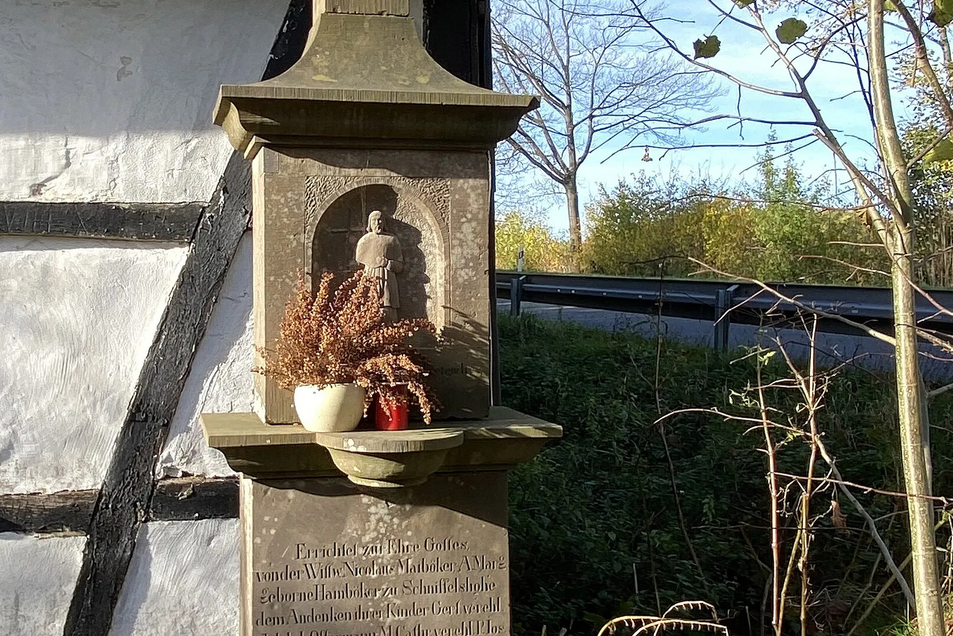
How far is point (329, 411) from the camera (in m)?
2.428
